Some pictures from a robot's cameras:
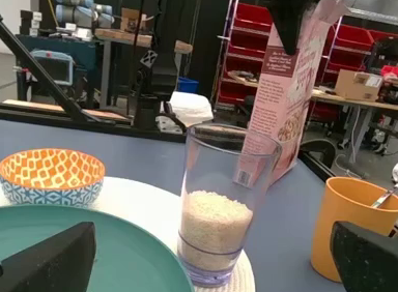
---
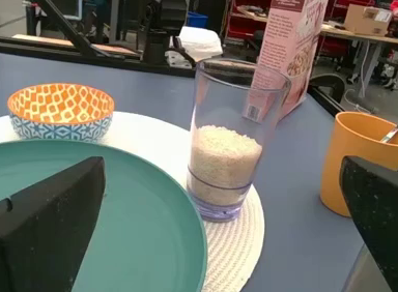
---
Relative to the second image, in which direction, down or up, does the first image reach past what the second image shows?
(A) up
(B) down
A
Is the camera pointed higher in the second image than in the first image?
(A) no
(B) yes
A
